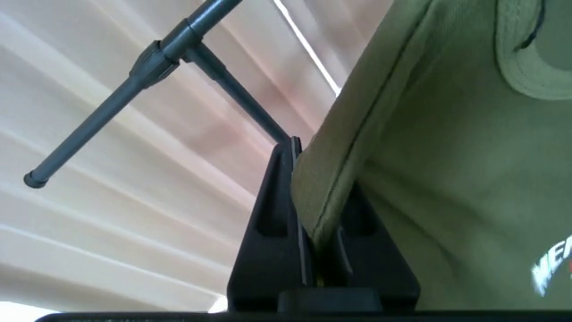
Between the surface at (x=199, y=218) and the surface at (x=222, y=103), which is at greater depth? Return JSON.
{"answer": "surface at (x=199, y=218)"}
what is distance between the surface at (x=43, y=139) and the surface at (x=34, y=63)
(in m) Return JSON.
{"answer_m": 0.171}
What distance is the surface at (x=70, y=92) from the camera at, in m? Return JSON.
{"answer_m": 0.533}
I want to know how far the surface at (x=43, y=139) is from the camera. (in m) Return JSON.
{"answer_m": 0.586}
